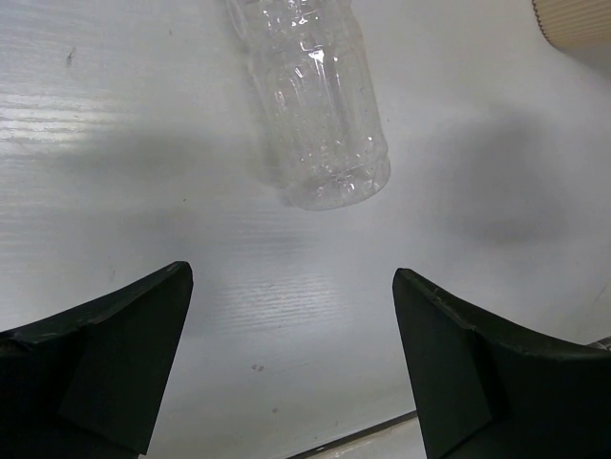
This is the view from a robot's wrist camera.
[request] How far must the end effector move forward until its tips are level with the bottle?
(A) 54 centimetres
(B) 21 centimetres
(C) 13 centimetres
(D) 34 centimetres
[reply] C
